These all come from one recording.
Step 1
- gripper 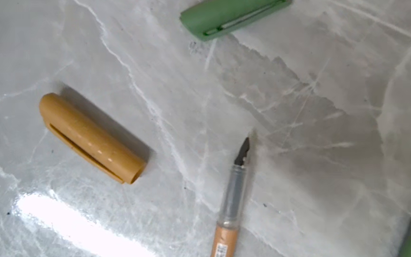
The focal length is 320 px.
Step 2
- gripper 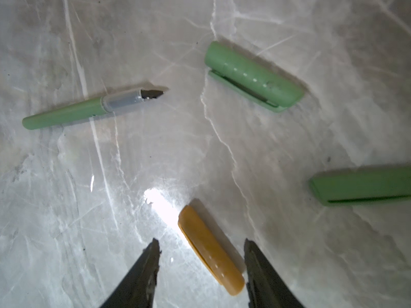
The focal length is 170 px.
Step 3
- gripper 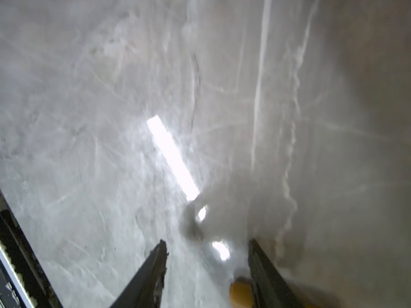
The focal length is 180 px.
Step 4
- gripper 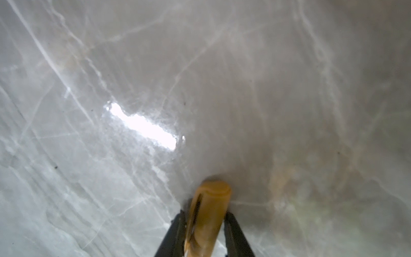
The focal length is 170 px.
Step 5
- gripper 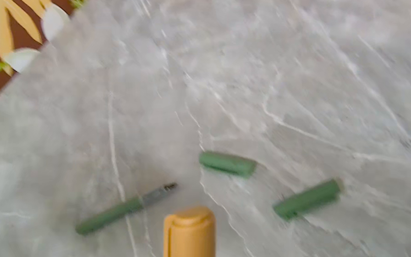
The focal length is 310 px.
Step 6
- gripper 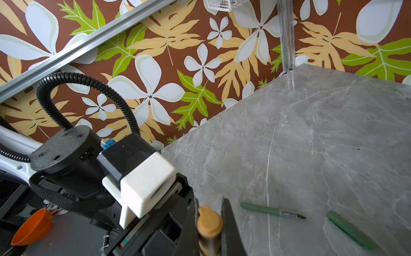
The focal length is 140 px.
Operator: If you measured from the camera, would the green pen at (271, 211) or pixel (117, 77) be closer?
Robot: the green pen at (271, 211)
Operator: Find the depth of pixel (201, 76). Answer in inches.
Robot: about 23.0 inches
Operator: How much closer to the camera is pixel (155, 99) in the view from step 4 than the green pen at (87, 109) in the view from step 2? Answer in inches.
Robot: 1.7 inches
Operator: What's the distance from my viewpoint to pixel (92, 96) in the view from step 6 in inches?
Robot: about 19.5 inches
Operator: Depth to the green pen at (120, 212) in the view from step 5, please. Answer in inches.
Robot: about 13.0 inches
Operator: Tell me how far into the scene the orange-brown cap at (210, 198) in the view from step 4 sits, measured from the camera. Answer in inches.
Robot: about 3.3 inches
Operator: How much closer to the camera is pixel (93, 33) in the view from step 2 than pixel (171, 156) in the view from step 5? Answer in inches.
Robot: 9.1 inches
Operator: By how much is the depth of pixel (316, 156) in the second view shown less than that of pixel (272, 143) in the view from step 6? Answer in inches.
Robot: 12.0 inches
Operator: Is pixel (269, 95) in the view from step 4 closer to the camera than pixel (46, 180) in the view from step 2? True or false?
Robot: true
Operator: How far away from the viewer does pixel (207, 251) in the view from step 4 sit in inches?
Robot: about 3.7 inches
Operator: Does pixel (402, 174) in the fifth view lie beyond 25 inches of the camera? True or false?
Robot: false
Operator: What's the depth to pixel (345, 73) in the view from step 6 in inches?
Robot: about 18.5 inches
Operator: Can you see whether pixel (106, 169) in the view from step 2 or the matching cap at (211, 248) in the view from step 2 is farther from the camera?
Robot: pixel (106, 169) in the view from step 2
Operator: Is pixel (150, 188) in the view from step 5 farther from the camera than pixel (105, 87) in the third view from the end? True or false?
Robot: true
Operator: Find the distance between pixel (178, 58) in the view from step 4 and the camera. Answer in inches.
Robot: about 2.8 inches
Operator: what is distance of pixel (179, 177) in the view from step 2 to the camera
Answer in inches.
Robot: about 4.8 inches
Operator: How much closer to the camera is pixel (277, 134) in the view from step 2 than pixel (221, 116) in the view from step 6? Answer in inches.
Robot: 19.3 inches
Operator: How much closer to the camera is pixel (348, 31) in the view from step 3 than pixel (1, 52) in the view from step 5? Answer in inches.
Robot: 20.3 inches
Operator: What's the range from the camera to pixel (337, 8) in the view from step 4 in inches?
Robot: about 2.4 inches
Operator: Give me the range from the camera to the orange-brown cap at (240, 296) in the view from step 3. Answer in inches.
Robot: about 3.9 inches
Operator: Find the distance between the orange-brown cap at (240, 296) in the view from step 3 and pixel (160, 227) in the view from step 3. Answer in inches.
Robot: about 2.3 inches
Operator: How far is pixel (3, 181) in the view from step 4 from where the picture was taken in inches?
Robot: about 4.1 inches
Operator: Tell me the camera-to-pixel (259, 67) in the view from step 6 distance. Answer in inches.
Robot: about 25.5 inches
